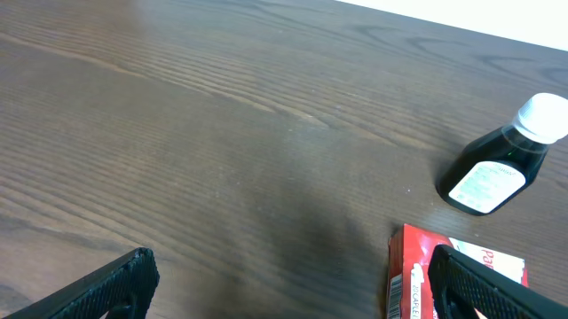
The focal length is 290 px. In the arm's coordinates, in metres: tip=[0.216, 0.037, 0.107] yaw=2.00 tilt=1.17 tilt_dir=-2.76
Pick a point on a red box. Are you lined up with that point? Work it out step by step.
Red box: pixel (413, 243)
Spot straight below the gripper: below the image
Offset right in the image ≈ 0.102 m
Offset up in the image ≈ 0.052 m
Image right, in the arm's axes = (cos(yaw), sin(yaw)) = (cos(2.00), sin(2.00)) = (-0.416, 0.909)
Image up, in the arm's axes = (-sin(yaw), cos(yaw)) = (-0.909, -0.416)
Move = offset right · image right + offset up · image up = 0.102 · (-0.416, 0.909) + 0.052 · (-0.909, -0.416) = (-0.090, 0.071) m
Target = tip + move = (0.216, 0.037) + (-0.090, 0.071) = (0.126, 0.108) m
Length of the move = √((-0.090)² + 0.071²) = 0.115 m
Lined up (within 0.02 m)? 0.115 ≥ 0.02, so no
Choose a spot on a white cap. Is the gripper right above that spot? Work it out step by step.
White cap: pixel (541, 119)
Spot straight below the gripper: below the image
Offset right in the image ≈ 0.171 m
Offset up in the image ≈ 0.107 m
Image right, in the arm's axes = (cos(yaw), sin(yaw)) = (cos(2.00), sin(2.00)) = (-0.416, 0.909)
Image up, in the arm's axes = (-sin(yaw), cos(yaw)) = (-0.909, -0.416)
Move = offset right · image right + offset up · image up = 0.171 · (-0.416, 0.909) + 0.107 · (-0.909, -0.416) = (-0.168, 0.111) m
Target = tip + move = (0.216, 0.037) + (-0.168, 0.111) = (0.048, 0.148) m
Length of the move = √((-0.168)² + 0.111²) = 0.201 m
Lined up (within 0.02 m)? 0.201 ≥ 0.02, so no
